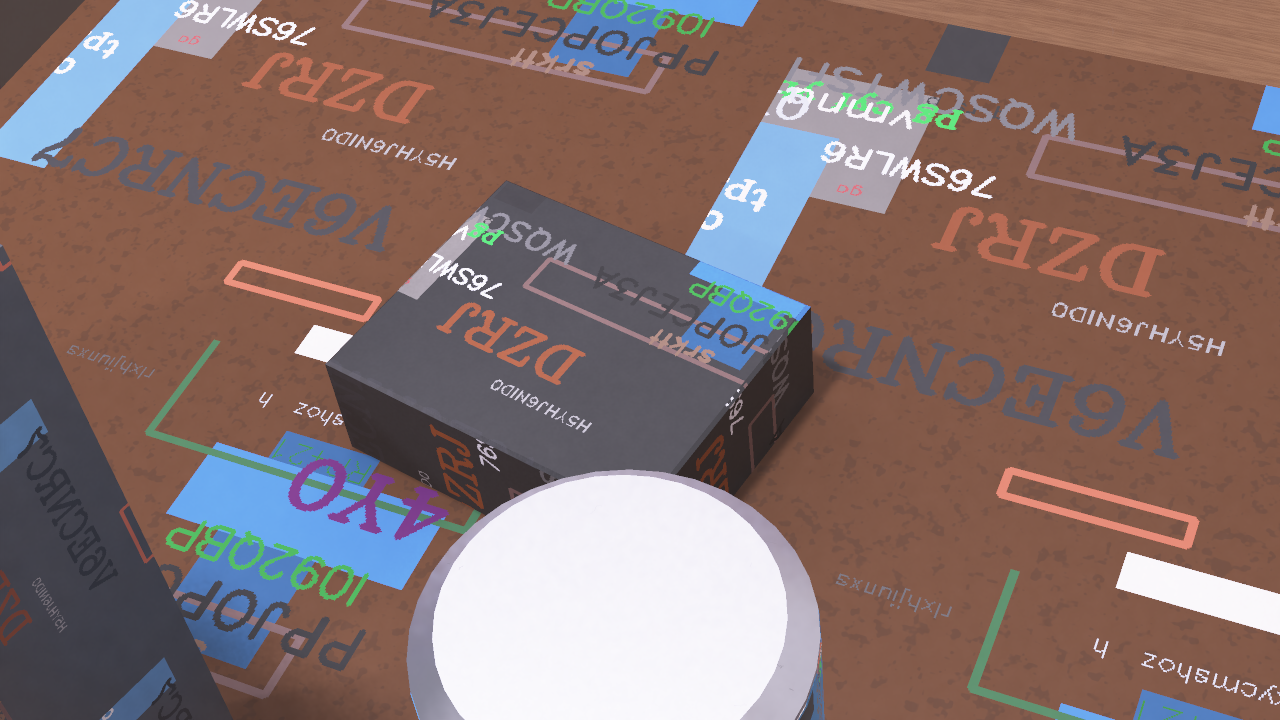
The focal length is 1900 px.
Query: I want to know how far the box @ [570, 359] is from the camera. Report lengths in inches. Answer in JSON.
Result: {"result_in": 16.1}
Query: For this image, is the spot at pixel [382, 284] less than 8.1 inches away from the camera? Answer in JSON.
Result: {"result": false}
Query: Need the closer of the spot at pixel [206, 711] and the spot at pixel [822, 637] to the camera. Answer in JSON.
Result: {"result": "spot at pixel [206, 711]"}
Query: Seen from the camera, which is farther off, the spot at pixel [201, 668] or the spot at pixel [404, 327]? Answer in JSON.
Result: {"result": "spot at pixel [404, 327]"}
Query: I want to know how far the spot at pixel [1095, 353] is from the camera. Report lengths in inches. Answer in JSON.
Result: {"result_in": 17.1}
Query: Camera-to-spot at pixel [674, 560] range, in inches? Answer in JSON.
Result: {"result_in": 9.6}
